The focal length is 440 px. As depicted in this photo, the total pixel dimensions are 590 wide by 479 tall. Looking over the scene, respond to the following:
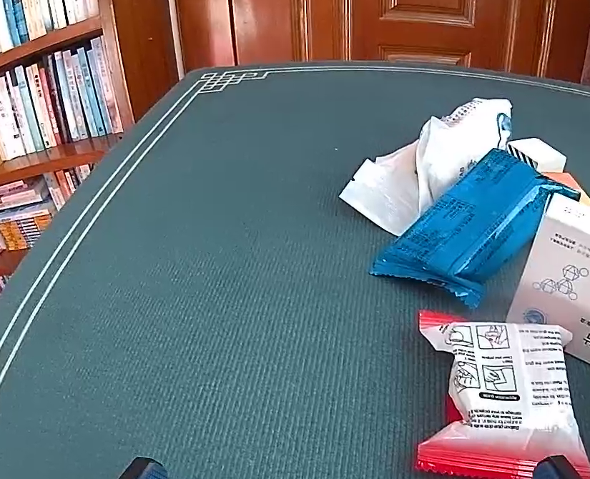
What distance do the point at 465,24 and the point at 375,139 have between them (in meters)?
0.630

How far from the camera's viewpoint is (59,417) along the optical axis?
0.168 metres

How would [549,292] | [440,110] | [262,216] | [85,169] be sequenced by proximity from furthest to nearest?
[85,169], [440,110], [262,216], [549,292]

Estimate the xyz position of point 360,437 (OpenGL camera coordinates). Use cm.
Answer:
(2.3, -7.2, -14.9)

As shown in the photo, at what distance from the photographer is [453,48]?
0.809 meters

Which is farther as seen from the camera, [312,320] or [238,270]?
[238,270]

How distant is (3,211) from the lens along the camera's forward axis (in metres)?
0.947

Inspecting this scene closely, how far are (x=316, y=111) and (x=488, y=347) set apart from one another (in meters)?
0.298

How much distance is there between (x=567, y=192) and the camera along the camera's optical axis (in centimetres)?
19.7

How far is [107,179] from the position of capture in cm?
33.6

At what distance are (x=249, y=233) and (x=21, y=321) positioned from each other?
0.146 metres

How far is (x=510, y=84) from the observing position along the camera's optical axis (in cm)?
45.4

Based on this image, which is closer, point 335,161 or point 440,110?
point 335,161

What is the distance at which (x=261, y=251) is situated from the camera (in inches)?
9.51

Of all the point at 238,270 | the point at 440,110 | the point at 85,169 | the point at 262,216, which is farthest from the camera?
the point at 85,169

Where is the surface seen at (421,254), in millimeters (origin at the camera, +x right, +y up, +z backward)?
(59, -6, -200)

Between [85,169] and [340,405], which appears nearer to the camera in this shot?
[340,405]

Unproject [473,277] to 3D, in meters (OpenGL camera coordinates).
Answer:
(0.080, -0.015, -0.188)

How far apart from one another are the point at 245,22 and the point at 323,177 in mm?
682

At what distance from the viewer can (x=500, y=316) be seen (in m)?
0.189

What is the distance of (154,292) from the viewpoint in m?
0.225

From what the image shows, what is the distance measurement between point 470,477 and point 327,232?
0.154m

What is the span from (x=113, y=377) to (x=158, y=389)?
1.02 inches
